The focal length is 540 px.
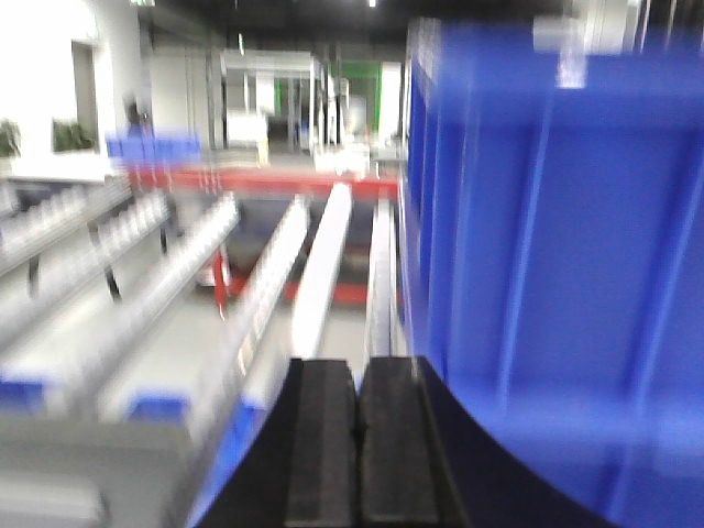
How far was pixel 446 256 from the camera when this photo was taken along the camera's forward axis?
275mm

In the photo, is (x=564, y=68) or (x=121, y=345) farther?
(x=121, y=345)

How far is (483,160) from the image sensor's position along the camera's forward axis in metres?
0.237

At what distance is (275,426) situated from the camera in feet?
0.298

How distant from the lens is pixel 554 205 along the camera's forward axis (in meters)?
0.244

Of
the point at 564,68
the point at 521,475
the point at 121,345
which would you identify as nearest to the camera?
the point at 521,475

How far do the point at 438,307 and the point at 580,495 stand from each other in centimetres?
12.9

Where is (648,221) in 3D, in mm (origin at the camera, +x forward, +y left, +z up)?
(246, -133, 11)

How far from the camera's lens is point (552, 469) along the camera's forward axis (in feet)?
0.917

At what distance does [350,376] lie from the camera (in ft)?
0.343

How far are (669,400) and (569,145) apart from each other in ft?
0.467

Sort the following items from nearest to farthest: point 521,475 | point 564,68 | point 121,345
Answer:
point 521,475, point 564,68, point 121,345

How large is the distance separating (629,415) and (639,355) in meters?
0.030

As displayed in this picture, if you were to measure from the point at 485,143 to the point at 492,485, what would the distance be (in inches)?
7.13

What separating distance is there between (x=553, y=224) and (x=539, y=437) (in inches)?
4.11

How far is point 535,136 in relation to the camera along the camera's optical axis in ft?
0.757

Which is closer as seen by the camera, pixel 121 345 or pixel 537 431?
pixel 537 431

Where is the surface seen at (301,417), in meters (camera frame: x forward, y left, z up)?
(0.092, 0.008, -0.029)

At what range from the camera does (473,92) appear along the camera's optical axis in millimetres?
223

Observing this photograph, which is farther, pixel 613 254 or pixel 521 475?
pixel 613 254

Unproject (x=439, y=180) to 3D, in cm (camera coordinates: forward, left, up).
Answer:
(26.5, -4.3, 3.2)

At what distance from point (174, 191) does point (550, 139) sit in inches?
40.46

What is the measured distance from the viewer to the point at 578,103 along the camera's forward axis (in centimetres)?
22.1
